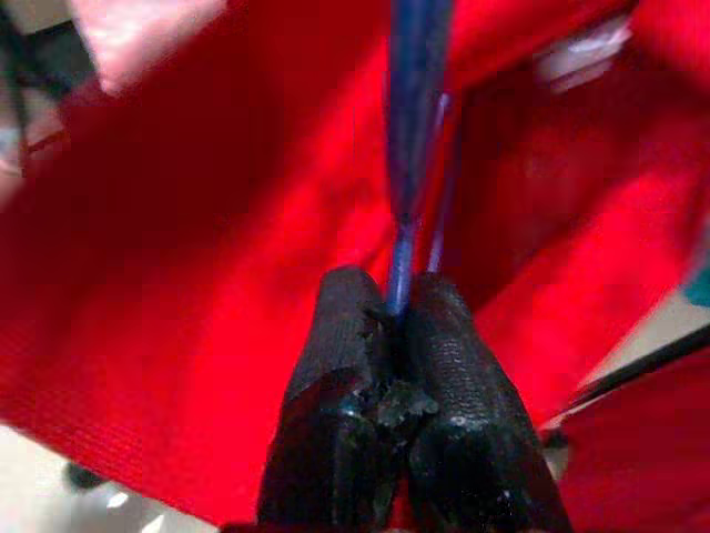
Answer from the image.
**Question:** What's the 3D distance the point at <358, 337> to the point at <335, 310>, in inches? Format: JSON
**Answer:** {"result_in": 0.3}

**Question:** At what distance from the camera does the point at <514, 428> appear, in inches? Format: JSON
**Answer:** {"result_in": 2.3}

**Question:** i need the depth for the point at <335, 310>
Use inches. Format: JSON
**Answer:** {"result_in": 3.0}

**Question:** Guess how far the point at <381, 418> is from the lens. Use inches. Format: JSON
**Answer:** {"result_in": 2.4}

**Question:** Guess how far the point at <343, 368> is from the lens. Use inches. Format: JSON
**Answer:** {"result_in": 2.5}

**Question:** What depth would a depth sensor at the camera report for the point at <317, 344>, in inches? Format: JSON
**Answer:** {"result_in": 2.7}

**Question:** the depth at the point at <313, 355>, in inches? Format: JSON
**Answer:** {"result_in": 2.7}

